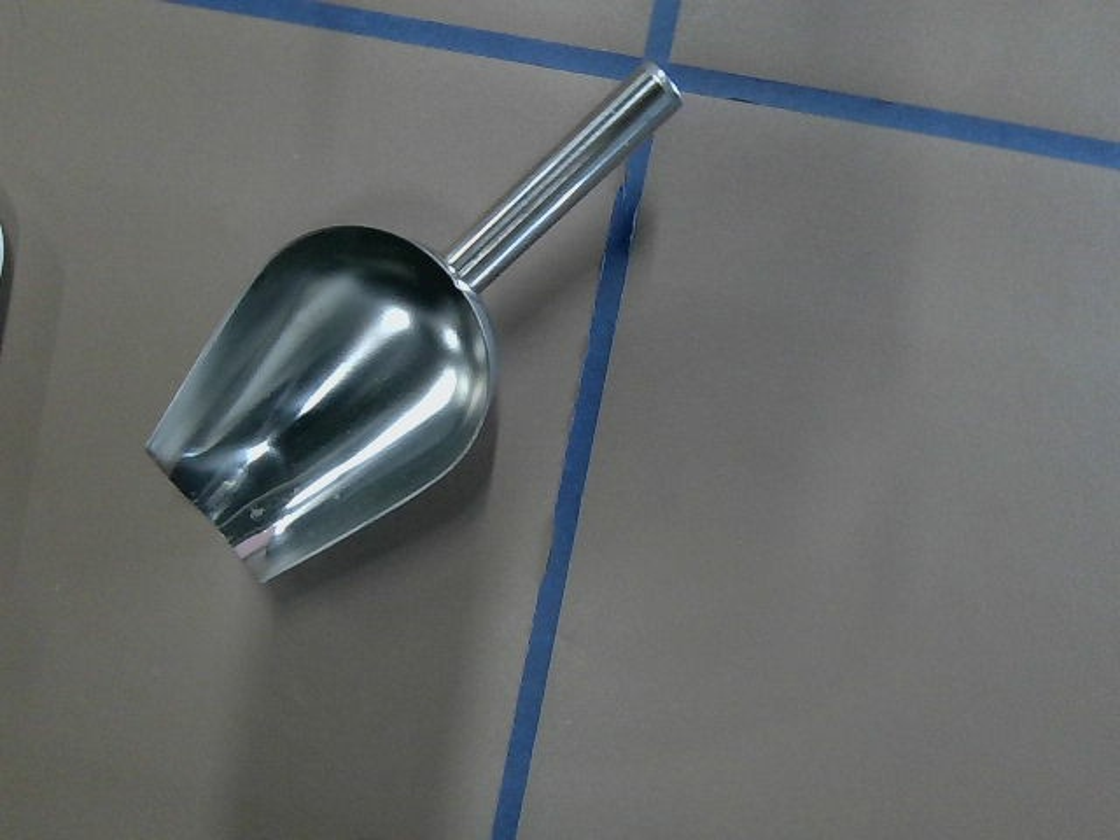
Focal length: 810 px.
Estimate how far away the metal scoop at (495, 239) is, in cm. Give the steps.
Actual size ~ 23.3 cm
Opposite edges: (201, 512), (670, 79)
Apparent size = sqrt((670 - 201)**2 + (512 - 79)**2) = 638 px
Depth = focal length * actual size / apparent size = 810 * 23.3 / 638 = 29.6 cm
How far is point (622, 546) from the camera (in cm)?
32.3
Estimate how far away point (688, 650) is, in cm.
32.3
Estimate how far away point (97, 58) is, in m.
0.32
